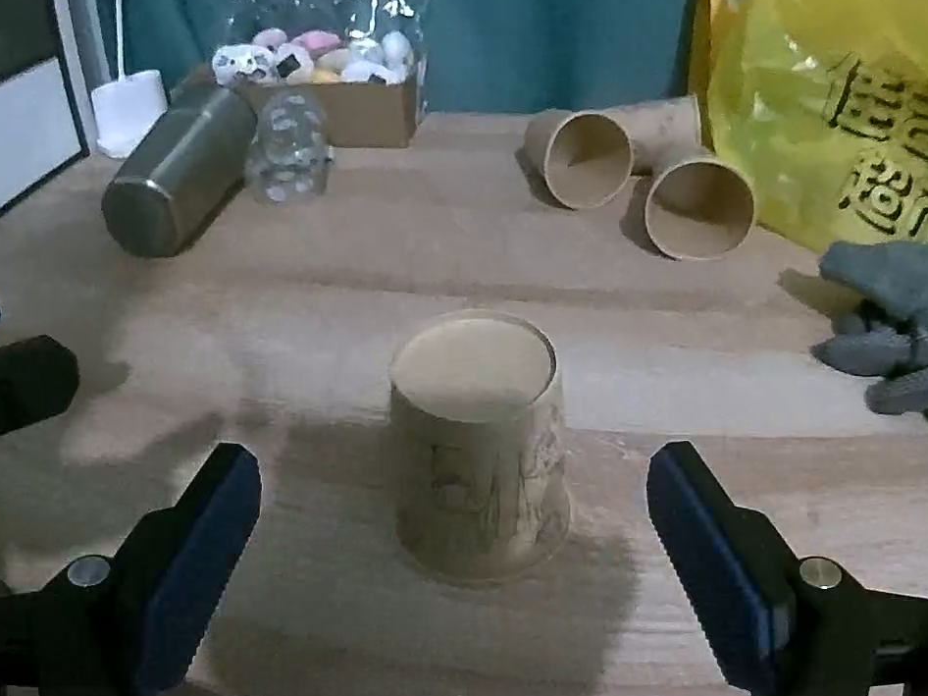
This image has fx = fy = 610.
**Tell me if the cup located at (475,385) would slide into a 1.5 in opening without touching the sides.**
nope

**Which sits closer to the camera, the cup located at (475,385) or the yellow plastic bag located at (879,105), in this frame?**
the cup

